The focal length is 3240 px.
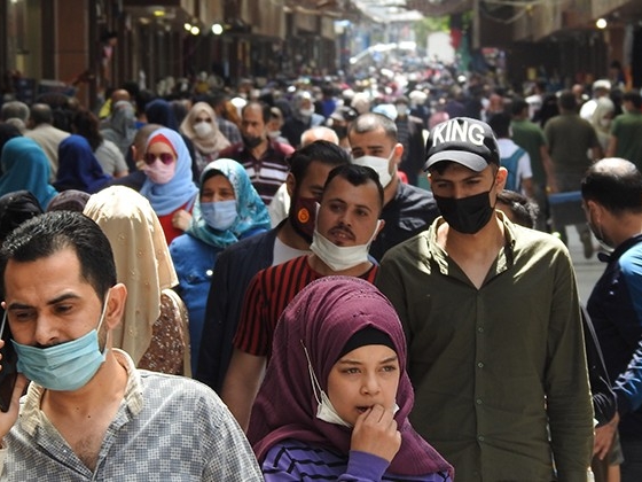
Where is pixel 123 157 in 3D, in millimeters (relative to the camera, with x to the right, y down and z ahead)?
(-1587, -667, 26018)

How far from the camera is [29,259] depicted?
6264 millimetres

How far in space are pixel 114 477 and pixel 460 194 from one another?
10.7 ft

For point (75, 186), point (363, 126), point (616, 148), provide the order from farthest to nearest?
point (616, 148) > point (75, 186) > point (363, 126)

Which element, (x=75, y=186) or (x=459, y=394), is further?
(x=75, y=186)

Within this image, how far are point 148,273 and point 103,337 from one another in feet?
15.1

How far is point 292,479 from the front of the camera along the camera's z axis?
22.4 ft

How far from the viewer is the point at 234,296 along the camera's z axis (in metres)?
11.2

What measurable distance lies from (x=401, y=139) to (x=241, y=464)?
78.3ft

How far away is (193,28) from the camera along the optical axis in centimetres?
6935

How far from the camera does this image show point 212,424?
623 centimetres

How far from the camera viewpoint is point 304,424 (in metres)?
6.94

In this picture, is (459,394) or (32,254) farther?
(459,394)

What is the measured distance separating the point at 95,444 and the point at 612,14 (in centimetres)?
5626

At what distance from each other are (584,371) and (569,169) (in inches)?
935

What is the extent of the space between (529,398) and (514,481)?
0.24 metres

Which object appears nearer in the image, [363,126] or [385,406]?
[385,406]

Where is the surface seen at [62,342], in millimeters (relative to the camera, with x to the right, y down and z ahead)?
(-486, 191, 6091)

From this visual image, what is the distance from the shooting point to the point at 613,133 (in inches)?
1283

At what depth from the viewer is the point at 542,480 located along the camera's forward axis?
9170mm

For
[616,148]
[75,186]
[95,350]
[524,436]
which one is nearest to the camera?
[95,350]

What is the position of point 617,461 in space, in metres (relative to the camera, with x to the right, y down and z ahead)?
(0.94, 0.70, 10.35)

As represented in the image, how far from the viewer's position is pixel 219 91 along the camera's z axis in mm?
47975
